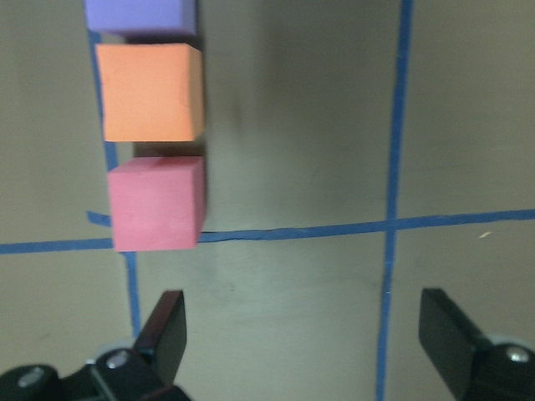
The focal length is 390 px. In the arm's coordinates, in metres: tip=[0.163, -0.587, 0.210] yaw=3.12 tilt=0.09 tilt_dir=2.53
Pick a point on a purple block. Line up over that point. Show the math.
Purple block: at (129, 18)
Going straight down, the gripper lands at: (275, 190)
Error right in the image: about -0.092 m
Error up in the image: about 0.125 m
Image right, in the arm's axes = (cos(yaw), sin(yaw)) = (cos(3.12), sin(3.12)) = (-1.000, 0.022)
Image up, in the arm's axes = (-sin(yaw), cos(yaw)) = (-0.022, -1.000)
Move = error right * image right + error up * image up = -0.092 * (-1.000, 0.022) + 0.125 * (-0.022, -1.000) = (0.089, -0.127) m
Target = tip + move = (0.163, -0.587) + (0.089, -0.127) = (0.252, -0.714) m
Length of the move = sqrt(0.089^2 + (-0.127)^2) = 0.155 m
Lined up before the move (within 0.02 m)? 0.155 >= 0.02, so no
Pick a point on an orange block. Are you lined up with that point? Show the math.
Orange block: at (153, 100)
Going straight down, the gripper lands at: (275, 190)
Error right in the image: about -0.083 m
Error up in the image: about 0.076 m
Image right, in the arm's axes = (cos(yaw), sin(yaw)) = (cos(3.12), sin(3.12)) = (-1.000, 0.022)
Image up, in the arm's axes = (-sin(yaw), cos(yaw)) = (-0.022, -1.000)
Move = error right * image right + error up * image up = -0.083 * (-1.000, 0.022) + 0.076 * (-0.022, -1.000) = (0.081, -0.078) m
Target = tip + move = (0.163, -0.587) + (0.081, -0.078) = (0.244, -0.665) m
Length of the move = sqrt(0.081^2 + (-0.078)^2) = 0.112 m
Lined up (within 0.02 m)? 0.112 >= 0.02, so no
